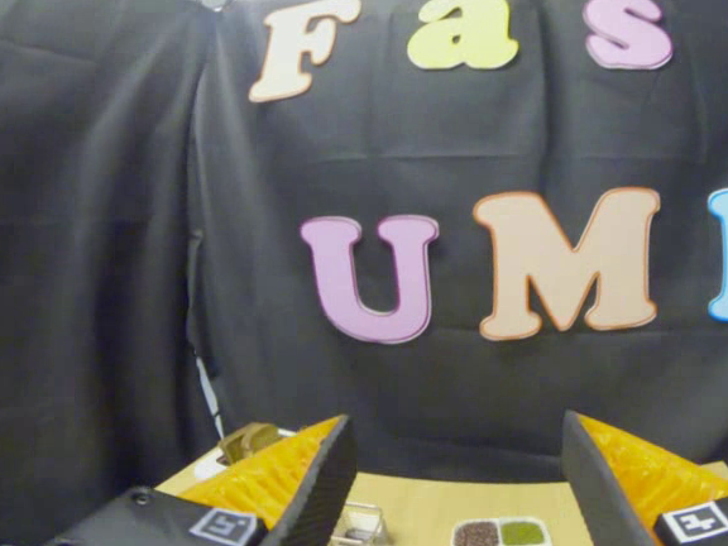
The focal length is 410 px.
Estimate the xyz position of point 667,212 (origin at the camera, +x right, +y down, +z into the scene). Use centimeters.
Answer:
(54.9, -12.7, 60.5)

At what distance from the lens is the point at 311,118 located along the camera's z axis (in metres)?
0.910

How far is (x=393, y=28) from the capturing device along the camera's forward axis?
0.797 metres

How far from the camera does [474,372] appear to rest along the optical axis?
805 millimetres

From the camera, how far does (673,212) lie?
60.0 centimetres

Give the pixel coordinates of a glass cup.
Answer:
(358, 532)

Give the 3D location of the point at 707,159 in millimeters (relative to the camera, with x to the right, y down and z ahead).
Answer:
(627, -249, 553)

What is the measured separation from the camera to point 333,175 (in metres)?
0.897

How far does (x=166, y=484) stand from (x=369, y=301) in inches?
26.71

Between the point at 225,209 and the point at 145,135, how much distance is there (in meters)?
0.325

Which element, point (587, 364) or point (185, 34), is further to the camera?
point (185, 34)

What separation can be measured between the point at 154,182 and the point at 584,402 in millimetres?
1160

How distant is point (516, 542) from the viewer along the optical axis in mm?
460

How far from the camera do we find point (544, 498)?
56.8 cm

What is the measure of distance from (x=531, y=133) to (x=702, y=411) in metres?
0.735

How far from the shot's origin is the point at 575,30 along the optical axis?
62.8 centimetres

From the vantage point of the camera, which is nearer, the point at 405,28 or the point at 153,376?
the point at 405,28

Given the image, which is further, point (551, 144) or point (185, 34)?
point (185, 34)
